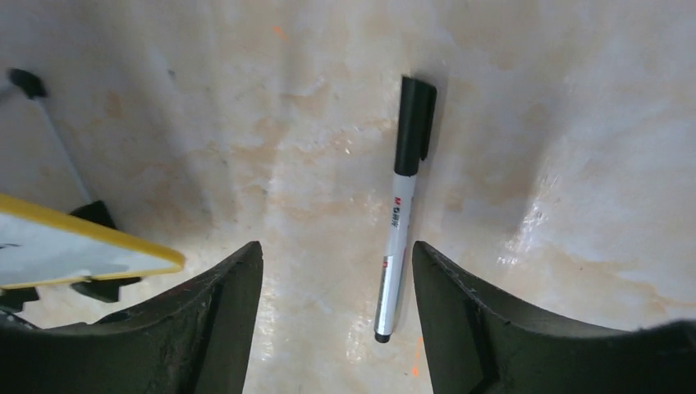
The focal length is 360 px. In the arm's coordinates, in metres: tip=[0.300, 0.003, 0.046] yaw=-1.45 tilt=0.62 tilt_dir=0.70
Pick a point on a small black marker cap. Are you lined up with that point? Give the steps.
Small black marker cap: at (418, 92)
Spot straight below the gripper: (368, 214)
Offset right in the picture ≈ 0.023 m
Offset up in the picture ≈ 0.062 m
Picture right, in the arm's axes = (cos(yaw), sin(yaw)) = (cos(-1.45), sin(-1.45)) = (0.121, -0.993)
Picture up, in the arm's axes = (-sin(yaw), cos(yaw)) = (0.993, 0.121)
Move = offset right · picture right + offset up · picture up = 0.023 · (0.121, -0.993) + 0.062 · (0.993, 0.121) = (0.064, -0.015) m
Goal = tip + move = (0.300, 0.003) + (0.064, -0.015) = (0.364, -0.012) m
Length of the move = √(0.064² + (-0.015)²) = 0.066 m
Lined up (within 0.02 m)? 0.066 ≥ 0.02, so no
